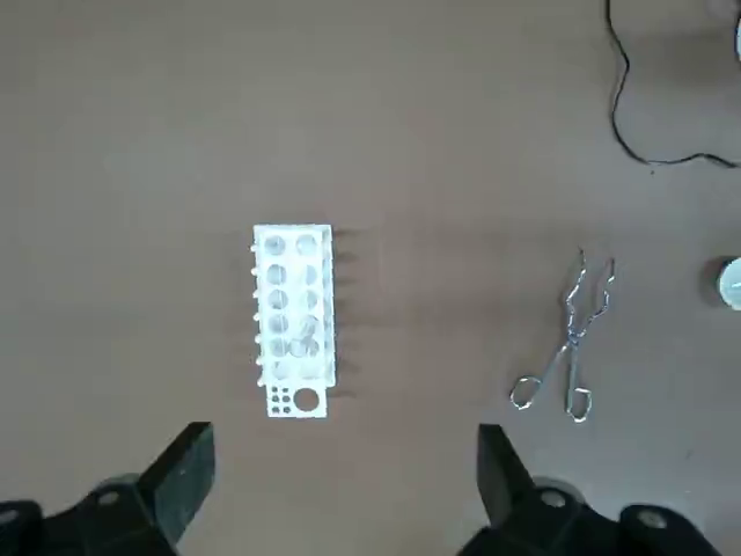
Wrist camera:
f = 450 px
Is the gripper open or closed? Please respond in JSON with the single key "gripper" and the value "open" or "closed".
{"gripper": "open"}

what depth is the test-tube rack at 293,320 at
about 50.9 centimetres

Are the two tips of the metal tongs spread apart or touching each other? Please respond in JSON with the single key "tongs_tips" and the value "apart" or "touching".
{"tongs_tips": "apart"}

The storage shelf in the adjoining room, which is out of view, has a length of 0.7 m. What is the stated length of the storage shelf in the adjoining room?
The stated length of the storage shelf is 0.7 m.

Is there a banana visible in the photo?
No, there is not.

how long is the thing, the test-tube rack at 293,320
about 22.6 centimetres

